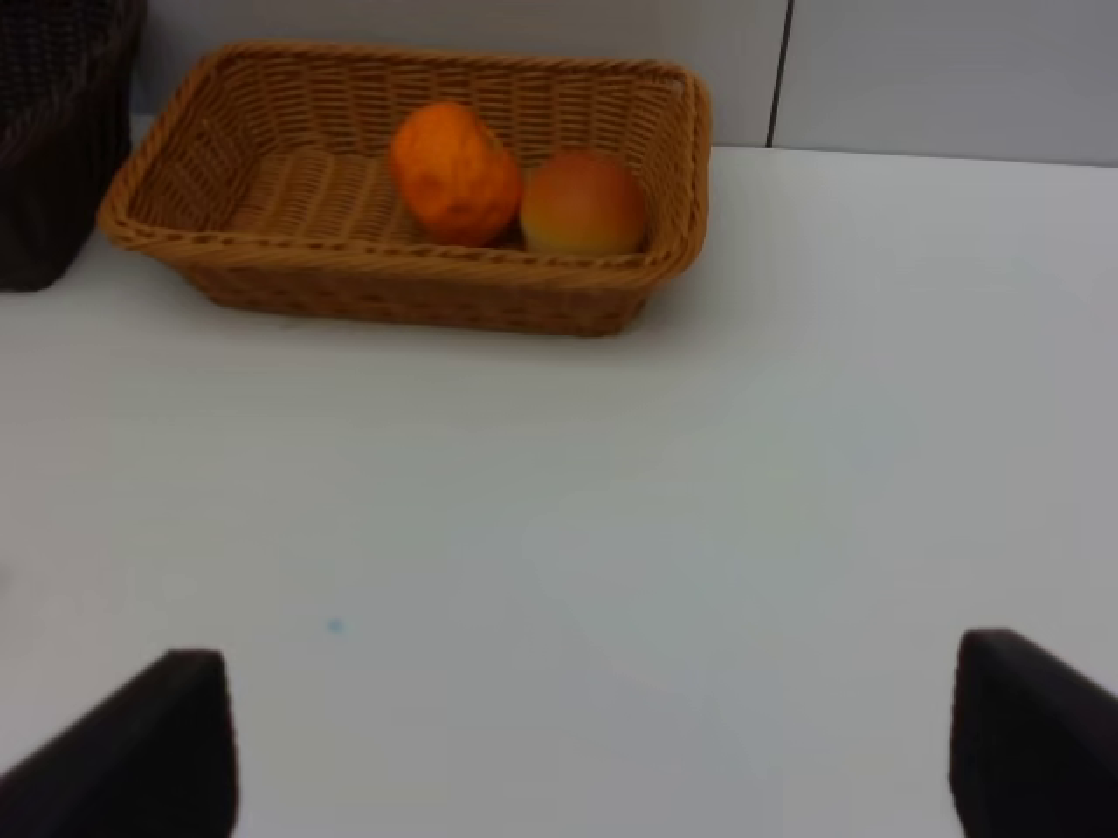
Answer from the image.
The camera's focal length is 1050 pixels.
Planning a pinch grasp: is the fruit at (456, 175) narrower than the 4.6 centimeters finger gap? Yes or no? no
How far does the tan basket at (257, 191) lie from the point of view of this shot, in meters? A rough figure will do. roughly 0.58 meters
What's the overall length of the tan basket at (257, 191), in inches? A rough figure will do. roughly 11 inches
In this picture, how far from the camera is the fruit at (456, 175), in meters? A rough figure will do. roughly 0.50 meters
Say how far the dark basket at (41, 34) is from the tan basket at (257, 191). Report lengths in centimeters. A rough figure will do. roughly 16 centimeters
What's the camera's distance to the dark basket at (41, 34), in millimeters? roughly 602 millimeters
